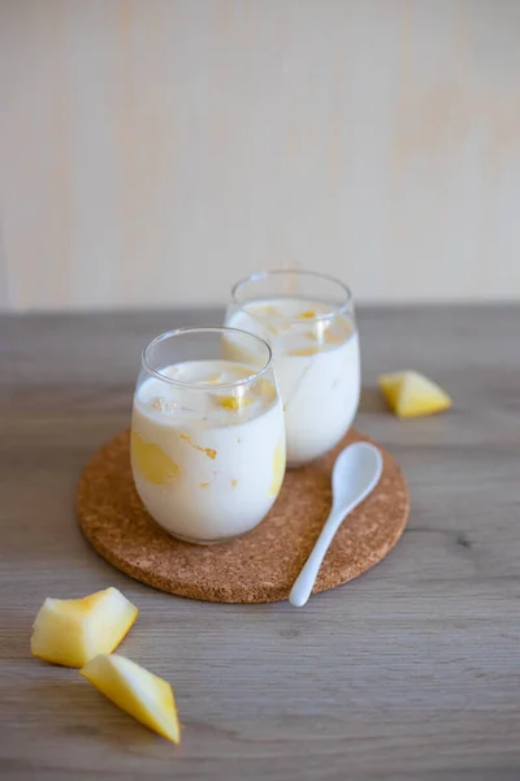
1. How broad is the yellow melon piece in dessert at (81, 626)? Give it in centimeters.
3.2 centimeters
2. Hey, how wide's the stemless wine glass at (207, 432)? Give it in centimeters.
8.3 centimeters
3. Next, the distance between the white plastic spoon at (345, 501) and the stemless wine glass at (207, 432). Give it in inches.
4.9 inches
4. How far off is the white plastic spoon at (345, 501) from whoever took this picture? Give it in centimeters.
80.7 centimeters
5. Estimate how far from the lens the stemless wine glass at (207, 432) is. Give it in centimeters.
72.1 centimeters
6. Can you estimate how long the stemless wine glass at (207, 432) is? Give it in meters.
0.118 meters
